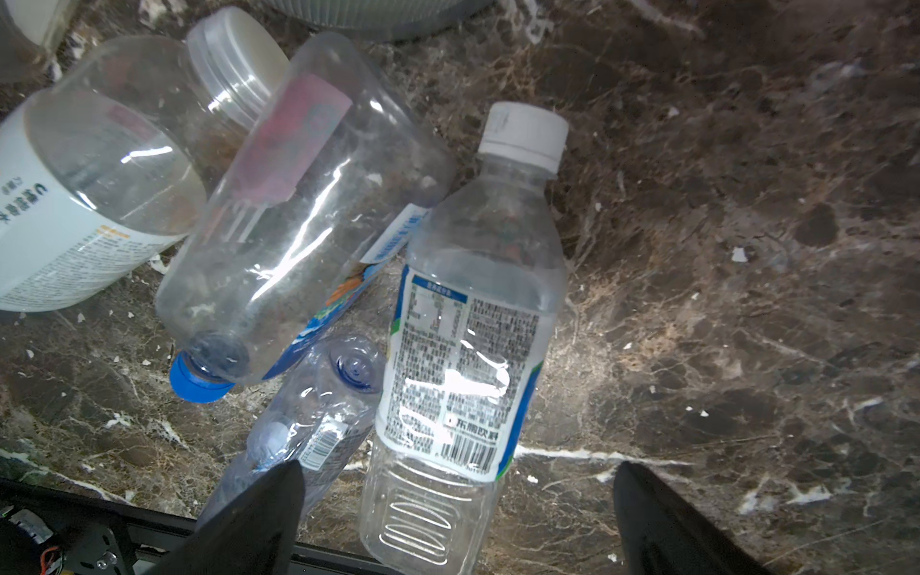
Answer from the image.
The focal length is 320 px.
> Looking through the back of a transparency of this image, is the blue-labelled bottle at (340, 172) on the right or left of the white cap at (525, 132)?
right
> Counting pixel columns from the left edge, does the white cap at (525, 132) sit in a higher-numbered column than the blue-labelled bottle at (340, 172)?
yes
